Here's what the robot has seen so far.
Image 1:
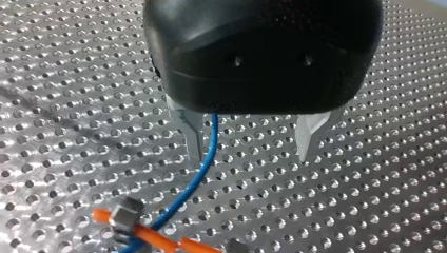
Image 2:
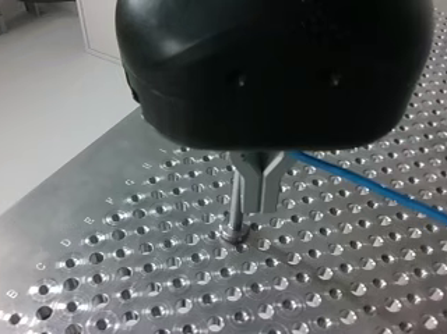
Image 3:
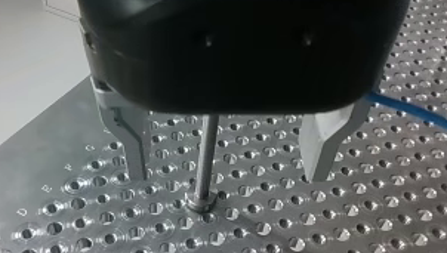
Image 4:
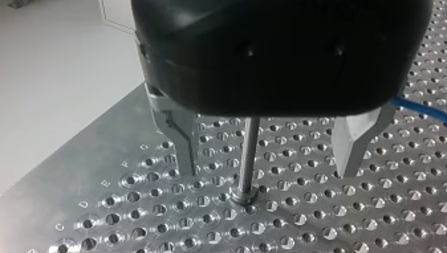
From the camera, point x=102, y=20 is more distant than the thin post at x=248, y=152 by 156 centimeters.
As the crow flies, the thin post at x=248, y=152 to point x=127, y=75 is 137 centimeters.
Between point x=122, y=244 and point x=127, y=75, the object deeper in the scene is point x=127, y=75.
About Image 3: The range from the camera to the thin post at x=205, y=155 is 24 centimeters.
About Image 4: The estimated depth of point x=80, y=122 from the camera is 134 centimeters.
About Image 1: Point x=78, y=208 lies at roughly 24 centimeters from the camera.
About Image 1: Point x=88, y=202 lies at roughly 24 centimeters from the camera.
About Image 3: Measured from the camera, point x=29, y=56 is 151 centimeters away.
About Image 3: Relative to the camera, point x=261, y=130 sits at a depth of 32 centimeters.
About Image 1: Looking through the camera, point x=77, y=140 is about 28 centimeters away.
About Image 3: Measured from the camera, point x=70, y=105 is 32 centimeters away.
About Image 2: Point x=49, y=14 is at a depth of 199 centimeters.
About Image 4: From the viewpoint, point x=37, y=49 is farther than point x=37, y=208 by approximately 137 centimeters.
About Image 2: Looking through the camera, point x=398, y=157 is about 33 centimeters away.
